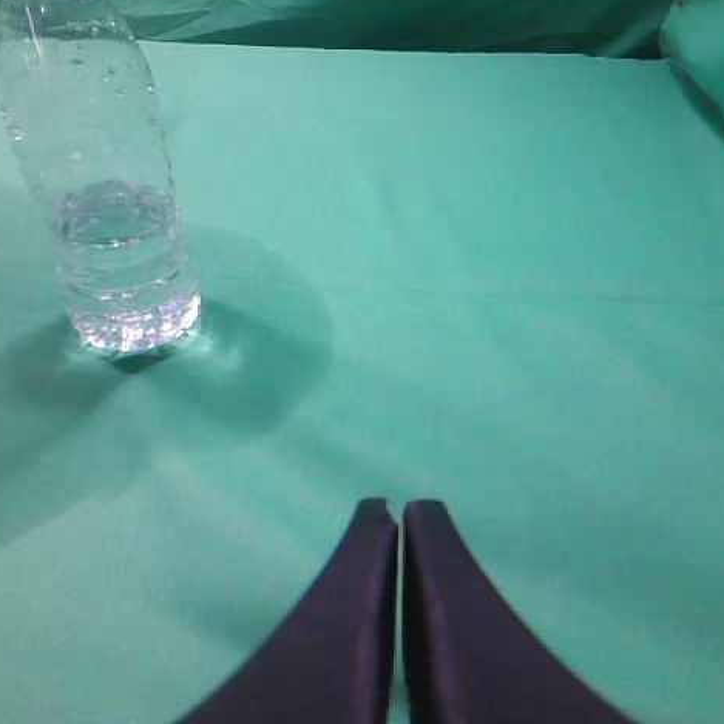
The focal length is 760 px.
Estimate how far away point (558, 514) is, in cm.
27.1
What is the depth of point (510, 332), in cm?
35.1
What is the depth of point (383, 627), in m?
0.085
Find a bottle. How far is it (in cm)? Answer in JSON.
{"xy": [81, 110], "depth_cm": 26.0}
